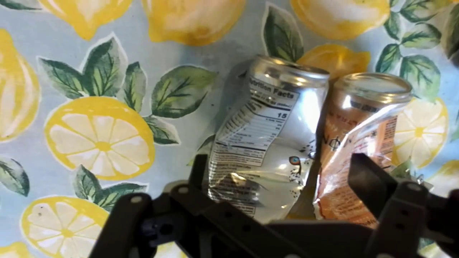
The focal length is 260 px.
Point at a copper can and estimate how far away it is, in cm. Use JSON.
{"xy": [355, 134], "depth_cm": 20.0}
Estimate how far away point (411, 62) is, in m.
0.23
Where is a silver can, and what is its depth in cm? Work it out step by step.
Location: (268, 139)
Edges: (222, 123), (314, 154)
Apparent span = sqrt((314 - 222)^2 + (154 - 123)^2) = 97 px
Actual span ≈ 7.7 cm
Depth = focal length * actual span / apparent span = 260 * 7.7 / 97 = 20.6 cm
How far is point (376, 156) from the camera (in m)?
0.23
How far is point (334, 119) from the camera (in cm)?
20.1
